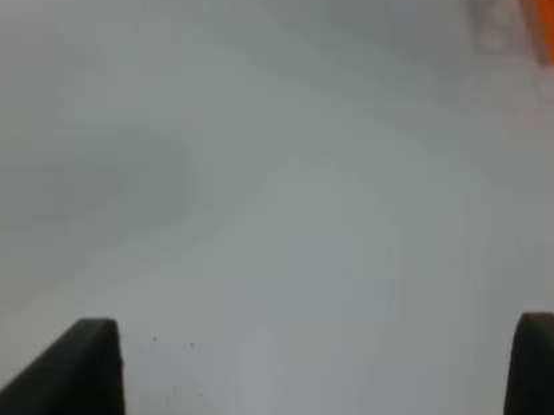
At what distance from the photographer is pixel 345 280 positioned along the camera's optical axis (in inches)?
15.92

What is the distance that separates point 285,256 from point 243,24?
0.15 m

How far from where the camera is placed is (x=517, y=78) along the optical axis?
1.519ft

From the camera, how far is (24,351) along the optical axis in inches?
4.27

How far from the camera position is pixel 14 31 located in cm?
46.5

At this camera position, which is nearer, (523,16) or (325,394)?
(325,394)

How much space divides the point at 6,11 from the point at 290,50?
16.6 cm

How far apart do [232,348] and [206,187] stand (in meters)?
0.09

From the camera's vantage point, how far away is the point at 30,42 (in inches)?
18.19

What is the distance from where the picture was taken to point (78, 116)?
0.44 metres

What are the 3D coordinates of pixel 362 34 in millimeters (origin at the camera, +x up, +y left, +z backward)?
(102, -50, -473)

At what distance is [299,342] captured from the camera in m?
0.39

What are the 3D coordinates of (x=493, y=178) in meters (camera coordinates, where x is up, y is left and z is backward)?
(0.016, -0.116, -0.433)

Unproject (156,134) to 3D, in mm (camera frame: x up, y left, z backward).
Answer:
(40, 65, -438)

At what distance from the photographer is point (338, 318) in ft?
1.30

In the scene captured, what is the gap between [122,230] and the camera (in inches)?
16.25

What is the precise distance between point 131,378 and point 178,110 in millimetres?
149

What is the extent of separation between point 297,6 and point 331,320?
0.20 metres

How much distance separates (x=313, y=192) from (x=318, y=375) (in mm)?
97
